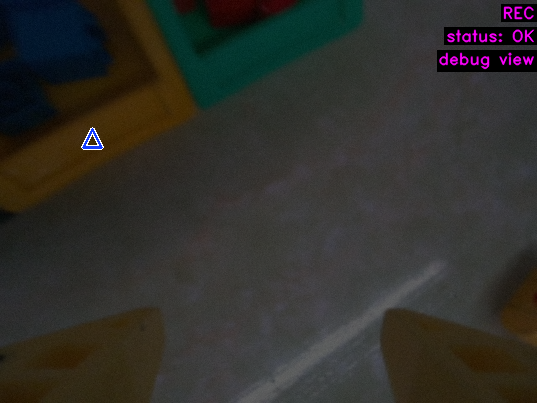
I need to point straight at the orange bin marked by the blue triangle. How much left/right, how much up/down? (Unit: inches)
Left: 4.0 inches and up: 0.6 inches.

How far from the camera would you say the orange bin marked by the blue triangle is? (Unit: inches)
Approx. 7.1 inches.

